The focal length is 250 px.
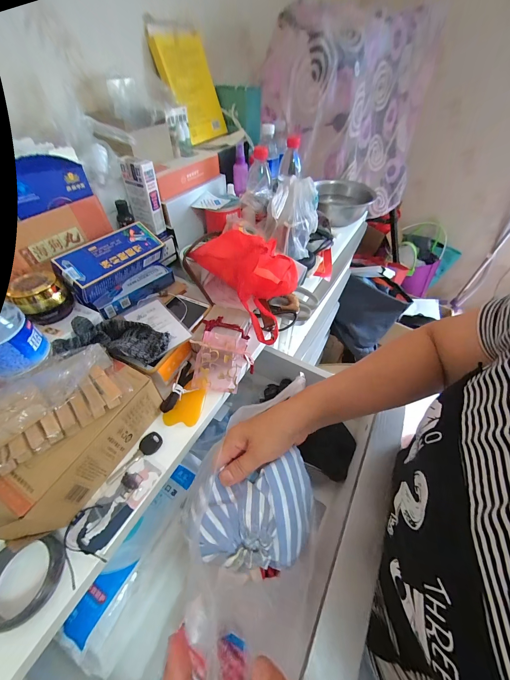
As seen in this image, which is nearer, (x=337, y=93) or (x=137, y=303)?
(x=137, y=303)

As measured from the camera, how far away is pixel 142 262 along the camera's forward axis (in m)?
0.434

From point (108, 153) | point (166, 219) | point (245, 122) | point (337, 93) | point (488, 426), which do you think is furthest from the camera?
point (245, 122)

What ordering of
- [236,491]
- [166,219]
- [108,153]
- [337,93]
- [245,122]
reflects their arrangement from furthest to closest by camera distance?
1. [245,122]
2. [337,93]
3. [166,219]
4. [108,153]
5. [236,491]

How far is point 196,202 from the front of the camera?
0.551m

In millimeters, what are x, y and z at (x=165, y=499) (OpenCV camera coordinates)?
(-134, 241, 383)

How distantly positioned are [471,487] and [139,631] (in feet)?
1.448

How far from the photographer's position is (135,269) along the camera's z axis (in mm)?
431

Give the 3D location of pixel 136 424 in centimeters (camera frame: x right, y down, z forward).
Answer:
(-15.3, 10.9, 32.7)

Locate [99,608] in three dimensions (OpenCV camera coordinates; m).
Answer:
(-0.185, 0.319, 0.301)

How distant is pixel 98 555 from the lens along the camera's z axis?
265 mm

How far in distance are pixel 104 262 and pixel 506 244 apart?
1799 mm

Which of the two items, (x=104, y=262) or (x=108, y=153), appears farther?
(x=108, y=153)

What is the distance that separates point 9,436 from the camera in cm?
24.8

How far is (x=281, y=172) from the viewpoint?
665mm

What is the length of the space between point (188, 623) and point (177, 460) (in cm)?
17.2

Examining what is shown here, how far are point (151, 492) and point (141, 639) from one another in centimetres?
20.9

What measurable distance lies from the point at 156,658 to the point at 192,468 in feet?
0.704

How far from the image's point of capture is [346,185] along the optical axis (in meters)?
0.805

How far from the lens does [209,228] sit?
611 mm

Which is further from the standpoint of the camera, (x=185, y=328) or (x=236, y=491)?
(x=185, y=328)

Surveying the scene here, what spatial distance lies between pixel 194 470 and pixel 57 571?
0.695 ft

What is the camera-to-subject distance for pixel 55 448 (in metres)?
0.262
